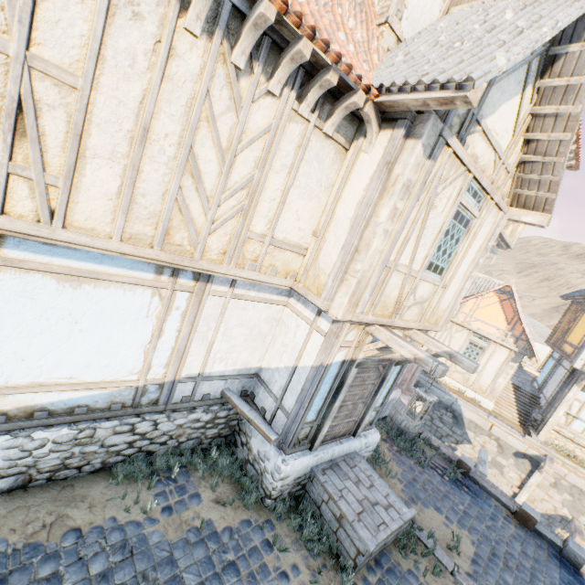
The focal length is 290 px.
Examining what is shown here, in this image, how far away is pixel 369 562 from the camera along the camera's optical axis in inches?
210

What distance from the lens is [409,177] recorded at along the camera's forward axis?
13.2ft

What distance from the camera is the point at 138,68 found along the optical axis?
2844mm

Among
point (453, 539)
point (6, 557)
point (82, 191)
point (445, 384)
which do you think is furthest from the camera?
point (445, 384)

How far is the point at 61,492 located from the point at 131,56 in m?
5.95

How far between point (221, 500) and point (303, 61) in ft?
22.3

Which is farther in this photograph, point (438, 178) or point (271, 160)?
point (438, 178)

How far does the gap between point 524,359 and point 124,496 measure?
37.5m

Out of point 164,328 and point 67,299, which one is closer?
point 67,299

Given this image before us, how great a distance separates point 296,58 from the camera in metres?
3.32

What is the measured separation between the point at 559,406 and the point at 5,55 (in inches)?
755

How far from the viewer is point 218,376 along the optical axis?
5887mm

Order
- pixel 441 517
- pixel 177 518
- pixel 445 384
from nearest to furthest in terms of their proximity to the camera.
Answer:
pixel 177 518 < pixel 441 517 < pixel 445 384

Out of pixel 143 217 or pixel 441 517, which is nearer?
pixel 143 217

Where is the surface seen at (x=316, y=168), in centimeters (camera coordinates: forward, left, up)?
(449, -37, 190)

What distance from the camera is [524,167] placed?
609cm

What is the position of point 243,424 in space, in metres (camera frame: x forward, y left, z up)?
(6.33, 1.06, -2.86)

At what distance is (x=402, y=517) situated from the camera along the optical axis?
18.2 ft

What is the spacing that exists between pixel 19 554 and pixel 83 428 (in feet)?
4.88

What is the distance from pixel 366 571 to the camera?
5160 millimetres

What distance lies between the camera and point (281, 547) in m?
4.87

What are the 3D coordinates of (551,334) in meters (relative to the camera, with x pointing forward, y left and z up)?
(18.12, -16.06, -2.58)

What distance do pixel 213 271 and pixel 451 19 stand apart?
628 centimetres
